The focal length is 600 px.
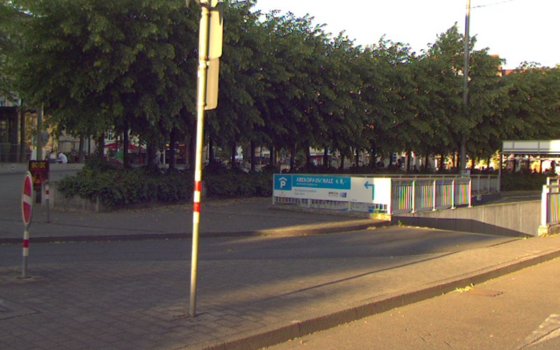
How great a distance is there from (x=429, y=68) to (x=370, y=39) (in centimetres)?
358

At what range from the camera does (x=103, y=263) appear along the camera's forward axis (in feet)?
26.9

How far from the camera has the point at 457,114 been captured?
32.6 m

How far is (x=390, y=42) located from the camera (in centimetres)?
3204

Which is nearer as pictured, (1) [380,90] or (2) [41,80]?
(2) [41,80]

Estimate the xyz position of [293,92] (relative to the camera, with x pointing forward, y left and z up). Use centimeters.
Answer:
(2565, -53, 339)

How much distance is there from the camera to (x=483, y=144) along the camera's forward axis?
114 feet

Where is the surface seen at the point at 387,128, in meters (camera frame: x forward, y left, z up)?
(30.58, -5.29, 2.26)

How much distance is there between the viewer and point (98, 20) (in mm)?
14504

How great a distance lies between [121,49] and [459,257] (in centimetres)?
990

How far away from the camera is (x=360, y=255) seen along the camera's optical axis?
9.89m

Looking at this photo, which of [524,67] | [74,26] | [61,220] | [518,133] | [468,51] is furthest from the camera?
[524,67]

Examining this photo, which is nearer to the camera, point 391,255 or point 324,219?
point 391,255

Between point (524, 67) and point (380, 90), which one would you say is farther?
point (524, 67)

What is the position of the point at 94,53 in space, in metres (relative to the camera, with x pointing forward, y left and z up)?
(15.69, 5.00, 3.13)

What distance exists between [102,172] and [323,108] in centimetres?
1314

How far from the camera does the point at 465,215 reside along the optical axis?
20659mm

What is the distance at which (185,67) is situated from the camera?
60.7 ft

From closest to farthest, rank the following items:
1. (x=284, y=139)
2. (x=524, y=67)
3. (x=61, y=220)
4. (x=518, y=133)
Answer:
(x=61, y=220), (x=284, y=139), (x=518, y=133), (x=524, y=67)

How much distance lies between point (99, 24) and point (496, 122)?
85.9 ft

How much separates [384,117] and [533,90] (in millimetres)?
13175

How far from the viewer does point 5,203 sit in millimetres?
15995

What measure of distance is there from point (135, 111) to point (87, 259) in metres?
8.59
